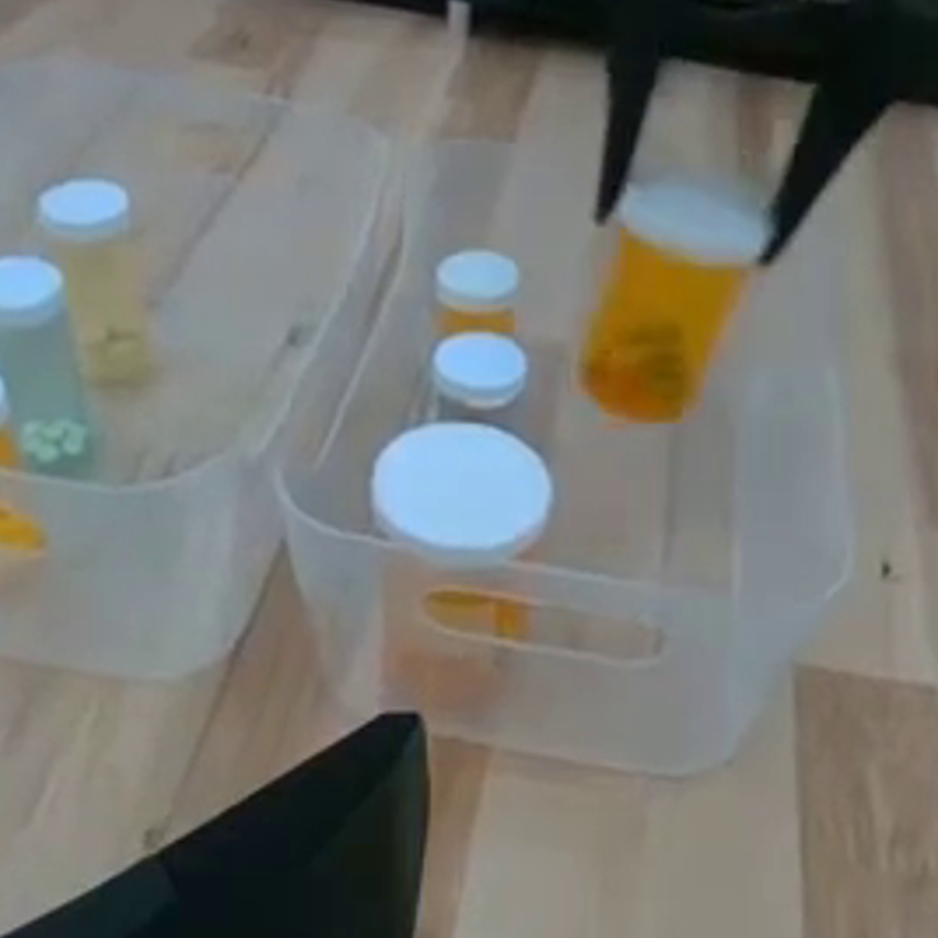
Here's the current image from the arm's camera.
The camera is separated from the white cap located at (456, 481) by eleven inches.
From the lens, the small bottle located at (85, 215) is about fourteen inches away.
